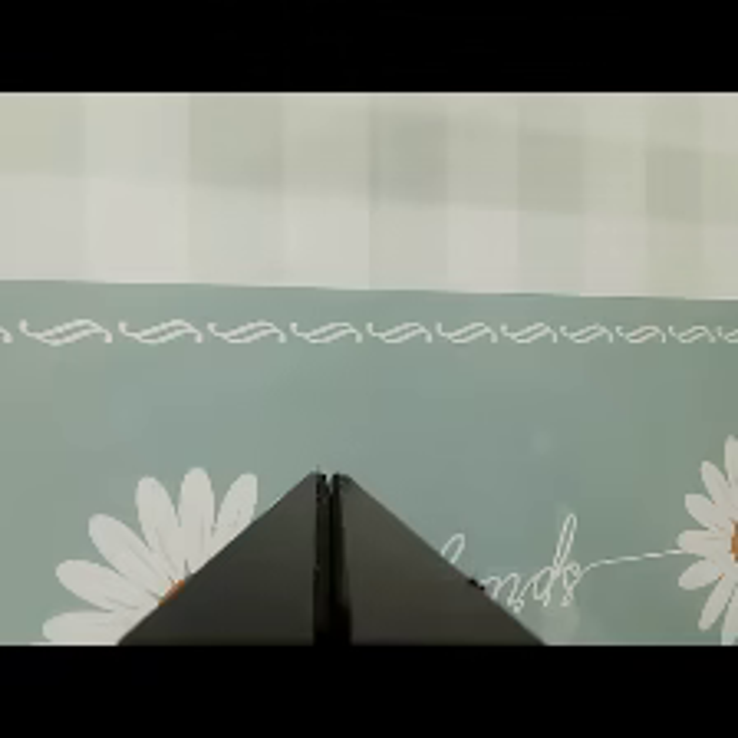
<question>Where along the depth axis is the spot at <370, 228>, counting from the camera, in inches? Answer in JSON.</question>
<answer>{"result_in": 13.2}</answer>
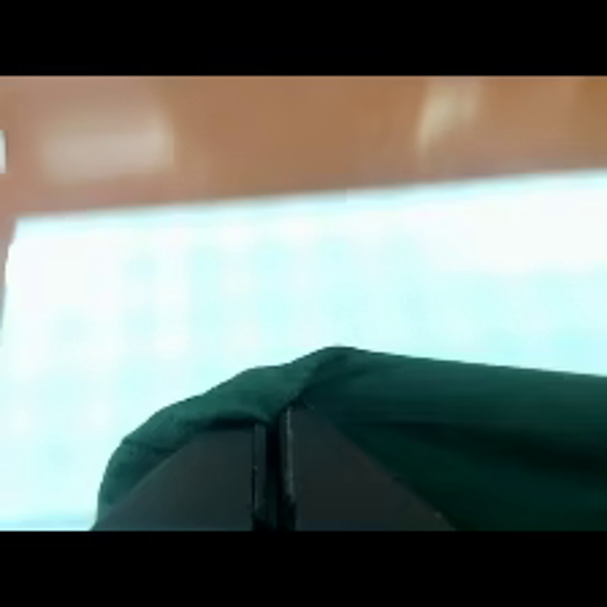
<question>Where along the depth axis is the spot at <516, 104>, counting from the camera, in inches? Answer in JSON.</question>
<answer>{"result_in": 31.6}</answer>
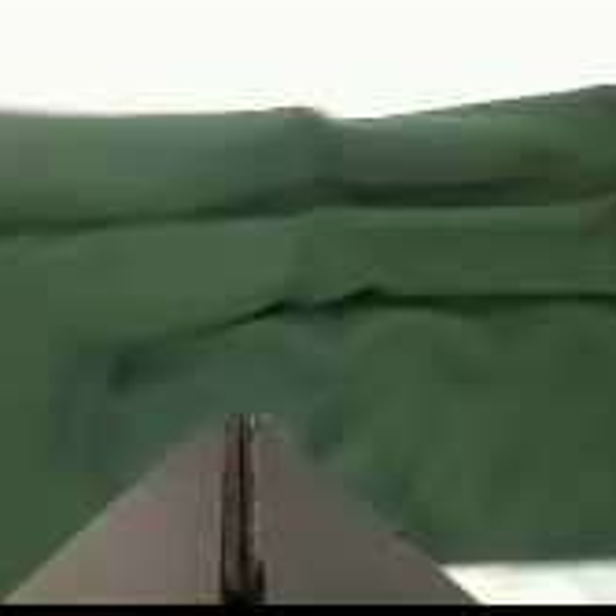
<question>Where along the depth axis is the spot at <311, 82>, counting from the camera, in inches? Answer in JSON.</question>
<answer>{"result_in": 12.9}</answer>
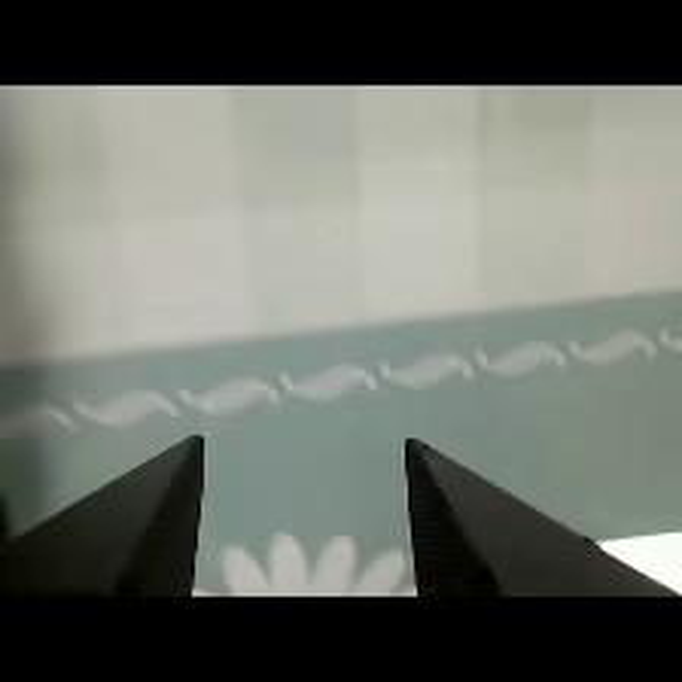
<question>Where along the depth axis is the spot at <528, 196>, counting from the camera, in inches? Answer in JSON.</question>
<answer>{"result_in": 9.6}</answer>
